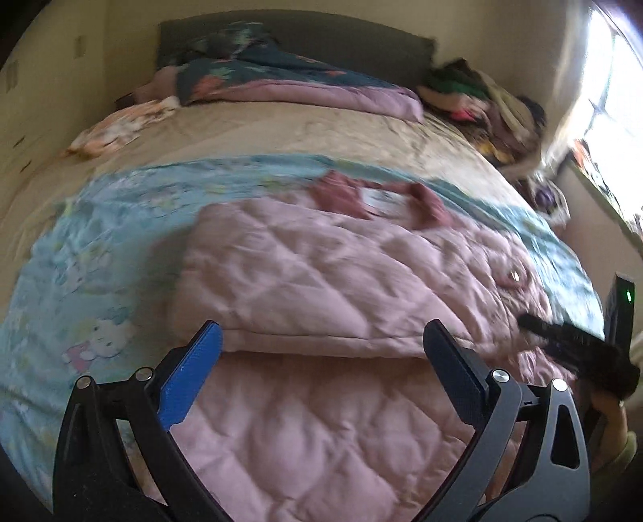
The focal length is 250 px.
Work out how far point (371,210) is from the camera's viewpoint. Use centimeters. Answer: It's about 38.1 centimeters away.
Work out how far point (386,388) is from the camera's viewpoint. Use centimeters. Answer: It's about 18.8 centimeters away.
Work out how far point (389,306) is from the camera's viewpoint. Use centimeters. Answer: It's about 19.9 centimeters away.
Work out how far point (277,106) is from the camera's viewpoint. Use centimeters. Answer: It's about 87.8 centimeters away.
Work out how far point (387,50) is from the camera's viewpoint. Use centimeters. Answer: It's about 132.0 centimeters away.
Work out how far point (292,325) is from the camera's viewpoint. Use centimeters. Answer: It's about 18.6 centimeters away.
